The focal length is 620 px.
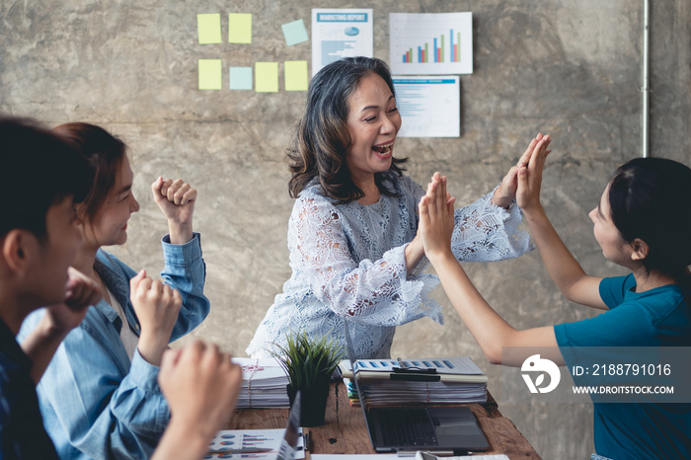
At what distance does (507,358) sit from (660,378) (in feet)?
1.20

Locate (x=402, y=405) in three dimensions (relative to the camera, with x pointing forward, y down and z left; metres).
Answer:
(1.66, 0.47, -0.15)

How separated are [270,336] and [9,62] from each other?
2.30m

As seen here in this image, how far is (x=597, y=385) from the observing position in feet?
5.13

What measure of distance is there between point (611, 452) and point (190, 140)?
2532 millimetres

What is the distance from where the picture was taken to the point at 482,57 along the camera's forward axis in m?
3.33

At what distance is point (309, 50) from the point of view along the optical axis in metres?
3.27

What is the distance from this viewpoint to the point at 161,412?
115 centimetres

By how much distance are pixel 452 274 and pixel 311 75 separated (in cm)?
200

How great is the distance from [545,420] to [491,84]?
6.32 feet

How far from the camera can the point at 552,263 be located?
6.57 feet

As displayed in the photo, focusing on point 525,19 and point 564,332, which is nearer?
point 564,332

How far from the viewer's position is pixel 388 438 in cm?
145

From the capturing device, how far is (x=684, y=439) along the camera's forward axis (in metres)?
1.46

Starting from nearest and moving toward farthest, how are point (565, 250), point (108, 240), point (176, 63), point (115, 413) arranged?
point (115, 413) < point (108, 240) < point (565, 250) < point (176, 63)

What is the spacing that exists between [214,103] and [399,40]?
1036 millimetres

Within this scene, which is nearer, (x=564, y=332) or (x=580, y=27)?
(x=564, y=332)

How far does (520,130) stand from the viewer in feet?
11.1

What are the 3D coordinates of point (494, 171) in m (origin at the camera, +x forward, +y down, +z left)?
(3.40, -0.32, -0.82)

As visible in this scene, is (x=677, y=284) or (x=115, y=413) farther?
(x=677, y=284)

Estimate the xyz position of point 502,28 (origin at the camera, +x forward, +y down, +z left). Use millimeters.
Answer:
(3326, -1086, -847)

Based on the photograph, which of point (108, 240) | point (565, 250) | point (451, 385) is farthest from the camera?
point (565, 250)

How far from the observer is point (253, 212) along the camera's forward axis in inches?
132
